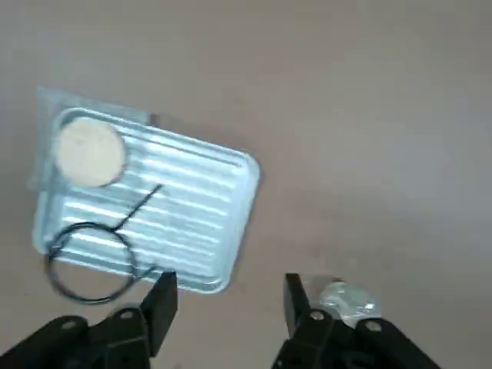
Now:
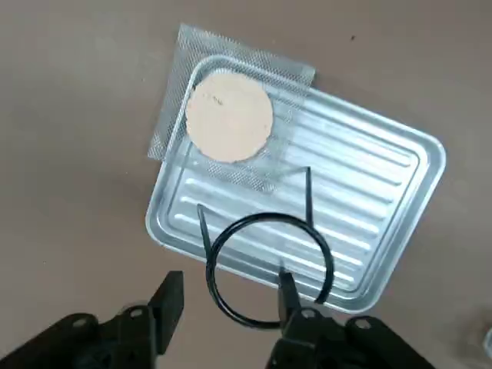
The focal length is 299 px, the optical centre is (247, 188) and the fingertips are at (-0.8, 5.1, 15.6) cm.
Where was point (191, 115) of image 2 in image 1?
[61, 154]
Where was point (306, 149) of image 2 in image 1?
[157, 171]
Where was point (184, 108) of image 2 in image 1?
[54, 150]
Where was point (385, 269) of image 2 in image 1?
[231, 256]
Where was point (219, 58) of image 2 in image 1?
[76, 110]
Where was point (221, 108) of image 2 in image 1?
[82, 146]
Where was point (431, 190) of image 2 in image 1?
[253, 192]
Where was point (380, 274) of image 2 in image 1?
[229, 261]
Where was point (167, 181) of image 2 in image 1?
[51, 206]
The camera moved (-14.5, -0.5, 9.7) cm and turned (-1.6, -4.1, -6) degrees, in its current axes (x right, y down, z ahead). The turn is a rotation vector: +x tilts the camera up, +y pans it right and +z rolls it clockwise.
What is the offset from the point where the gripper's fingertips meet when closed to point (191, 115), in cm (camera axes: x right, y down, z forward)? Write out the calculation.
Match in image 1: (61, 154)
Lens distortion: small
With the camera's turn undone = (61, 154) rotated by (1.6, 4.1, 6) degrees = (93, 130)
Disparity in x = 93 - 191 = -98 px
Pixels from centre = 93 - 247 = -154 px
Depth = (focal length * move right - pixels from centre * move ahead) / disparity = (299 * (-14.5) - (-154) * 9.7) / (-98) = (-4335.5 - (-1493.8)) / (-98) = -2841.7 / (-98) = 29.0 cm
Right of the camera = (x - centre x) * depth / focal length = (191 - 247) * 29.0 / 299 = -5.4 cm
Down from the camera = (y - centre y) * depth / focal length = (115 - 188) * 29.0 / 299 = -7.1 cm
Offset = (right, down, depth) - fingertips = (-5.4, -7.1, 29.0) - (-0.8, 5.1, 15.6) = (-4.6, -12.2, 13.4) cm
Between the fingers? no
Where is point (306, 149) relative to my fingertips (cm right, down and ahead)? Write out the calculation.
Match in image 1: (157, 171)
Lens distortion: small
With the camera's turn undone = (157, 171) rotated by (1.6, 4.1, 6) degrees = (182, 155)
Disparity in x = 182 - 306 = -124 px
Pixels from centre = 182 - 247 = -65 px
Depth = (focal length * move right - pixels from centre * move ahead) / disparity = (299 * (-14.5) - (-65) * 9.7) / (-124) = (-4335.5 - (-630.5)) / (-124) = -3705 / (-124) = 29.9 cm
Right of the camera = (x - centre x) * depth / focal length = (306 - 247) * 29.9 / 299 = 5.9 cm
Down from the camera = (y - centre y) * depth / focal length = (149 - 188) * 29.9 / 299 = -3.9 cm
Offset = (right, down, depth) - fingertips = (5.9, -3.9, 29.9) - (-0.8, 5.1, 15.6) = (6.7, -9.0, 14.3) cm
Between the fingers? no
